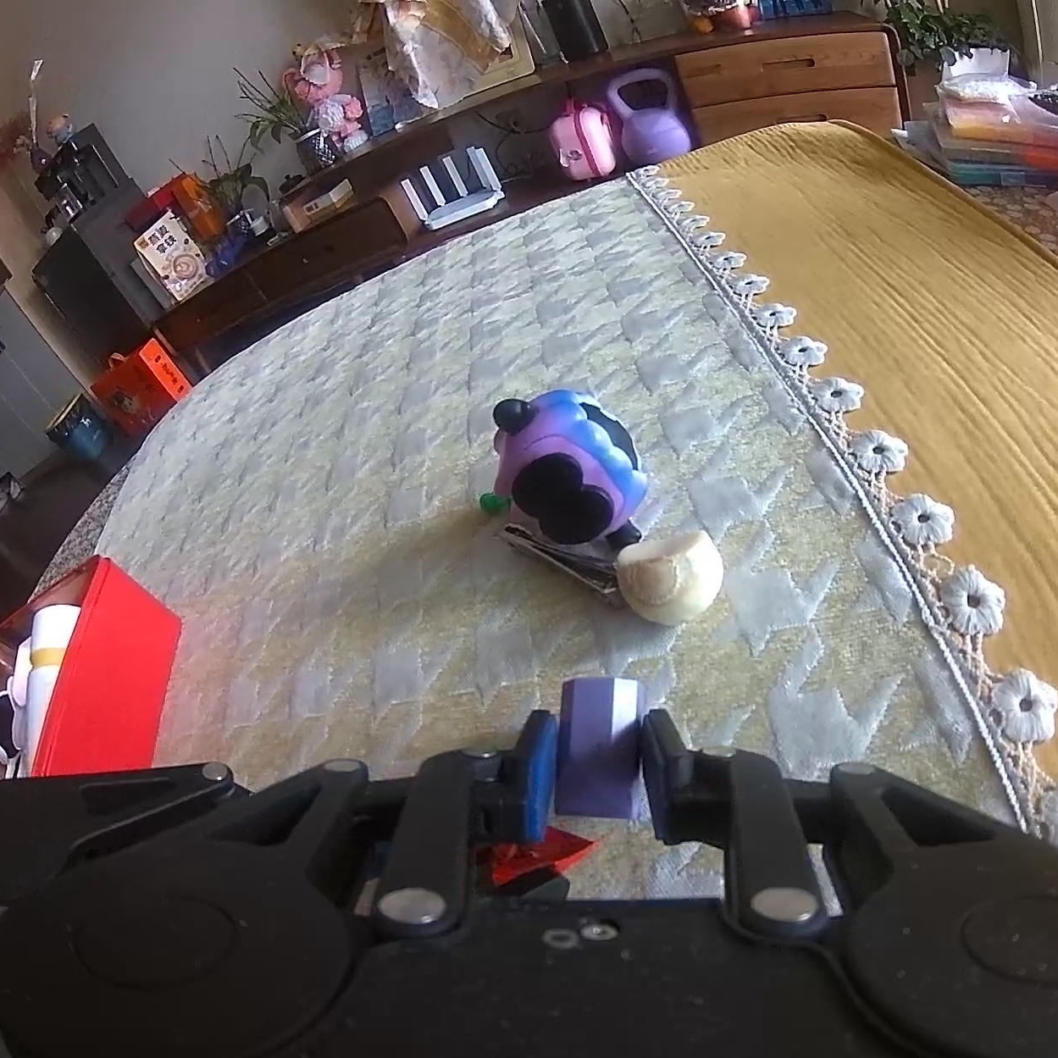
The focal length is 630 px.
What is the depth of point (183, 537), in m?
0.345
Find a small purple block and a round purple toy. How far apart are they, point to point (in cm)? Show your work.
Small purple block: pixel (602, 711), depth ≈ 13.5 cm
Round purple toy: pixel (569, 471), depth ≈ 18.3 cm
Gap in the image plane ≈ 6.1 cm
Depth gap = 18.3 − 13.5 = 4.8 cm
Distance = √(gap in the image plane² + depth gap²) = √(6.1² + 4.8²) = 7.8 cm
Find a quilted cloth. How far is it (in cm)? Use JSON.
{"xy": [301, 513], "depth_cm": 30.4}
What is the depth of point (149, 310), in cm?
173.7
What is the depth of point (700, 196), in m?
0.384
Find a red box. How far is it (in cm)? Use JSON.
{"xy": [103, 716], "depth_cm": 21.6}
